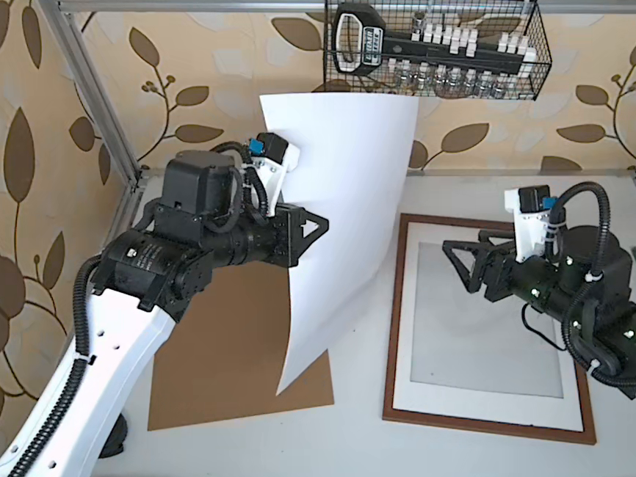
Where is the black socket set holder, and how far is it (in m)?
(362, 41), 0.862 m
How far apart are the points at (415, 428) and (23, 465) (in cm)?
60.6
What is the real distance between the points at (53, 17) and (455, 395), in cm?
94.7
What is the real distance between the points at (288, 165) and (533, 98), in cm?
50.2
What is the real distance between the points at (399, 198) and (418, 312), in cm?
24.3
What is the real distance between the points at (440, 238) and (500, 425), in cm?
38.1
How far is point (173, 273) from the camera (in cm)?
46.9
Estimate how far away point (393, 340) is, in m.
0.959
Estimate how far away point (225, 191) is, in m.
0.533
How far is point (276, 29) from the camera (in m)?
0.995
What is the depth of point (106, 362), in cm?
43.1
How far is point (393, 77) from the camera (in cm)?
92.5
